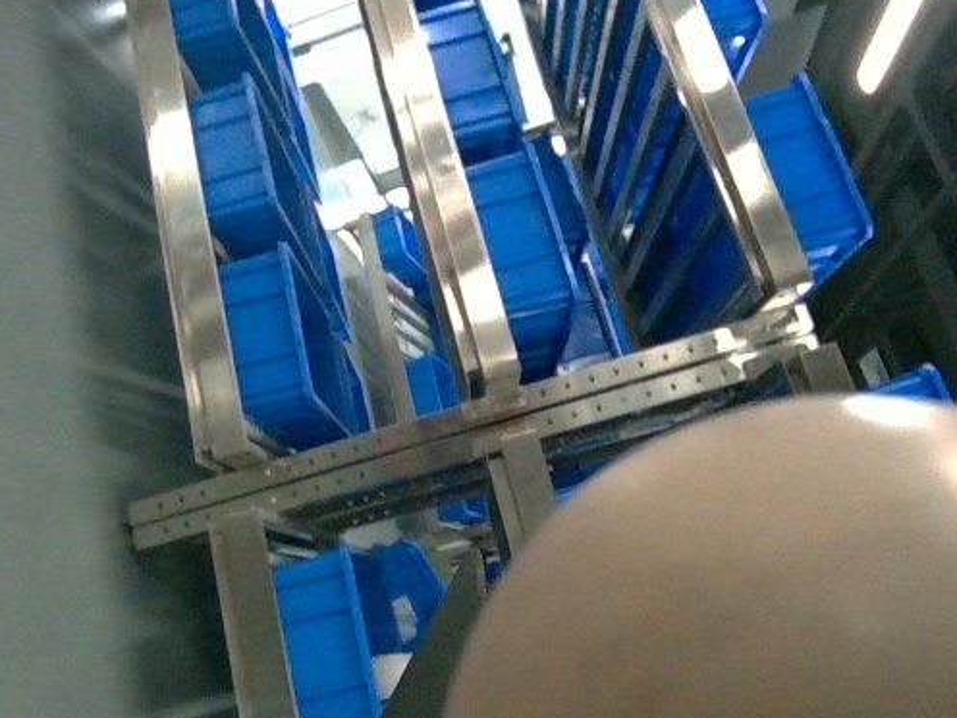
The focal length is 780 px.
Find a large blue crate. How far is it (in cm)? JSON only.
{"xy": [521, 236], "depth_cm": 146.8}
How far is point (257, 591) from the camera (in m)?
1.41
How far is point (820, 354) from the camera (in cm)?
130.1
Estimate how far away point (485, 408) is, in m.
1.52
